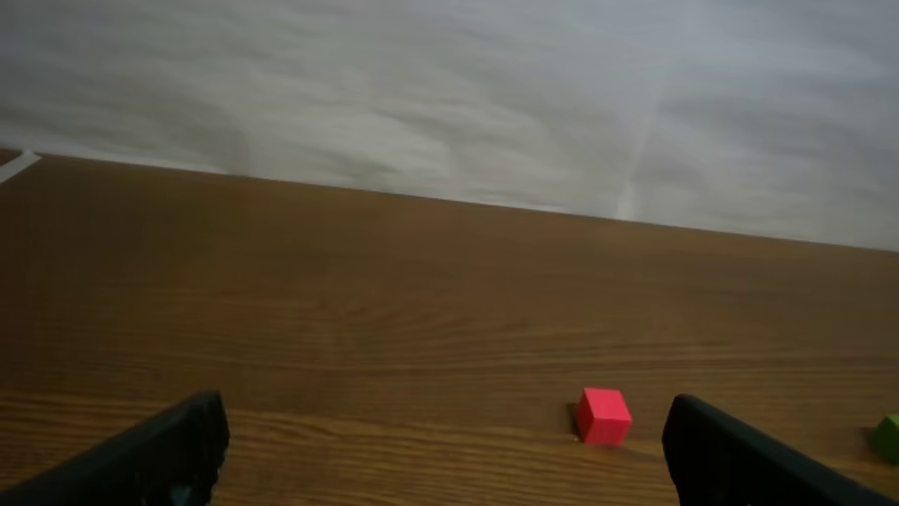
In this image, is the small red cube less than 5 in from the tips of the fingers?
no
